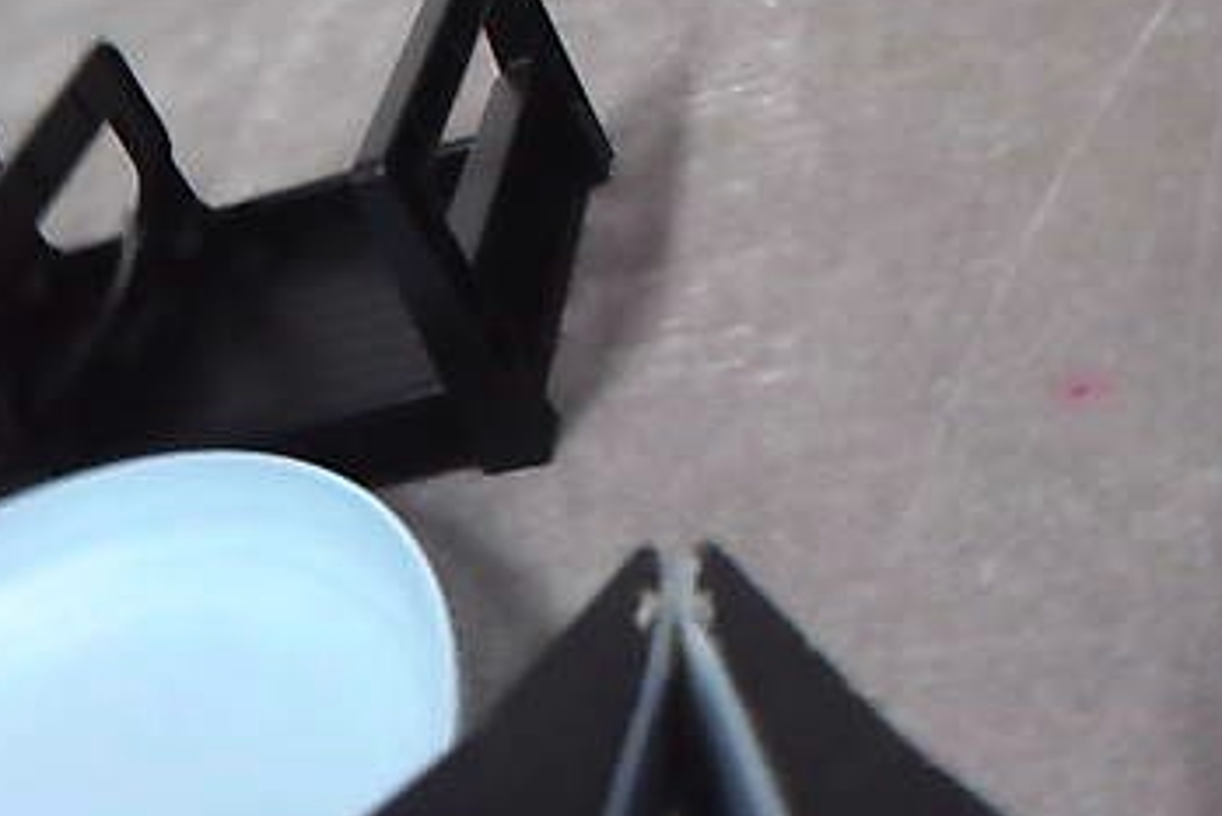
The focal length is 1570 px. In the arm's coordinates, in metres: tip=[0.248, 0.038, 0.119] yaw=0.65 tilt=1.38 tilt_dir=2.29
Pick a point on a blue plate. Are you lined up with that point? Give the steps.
Blue plate: at (26, 674)
Where the gripper would land if lowered vertically: below the image
Gap right in the image ≈ -0.189 m
Gap up in the image ≈ 0.149 m
Image right, in the arm's axes = (cos(yaw), sin(yaw)) = (cos(0.65), sin(0.65)) = (0.796, 0.605)
Image up, in the arm's axes = (-sin(yaw), cos(yaw)) = (-0.605, 0.796)
Move = gap right · image right + gap up · image up = -0.189 · (0.796, 0.605) + 0.149 · (-0.605, 0.796) = (-0.241, 0.004) m
New position = tip + move = (0.248, 0.038) + (-0.241, 0.004) = (0.007, 0.042) m
Distance to move = √((-0.241)² + 0.004²) = 0.241 m
Lined up (within 0.02 m)? 0.241 ≥ 0.02, so no
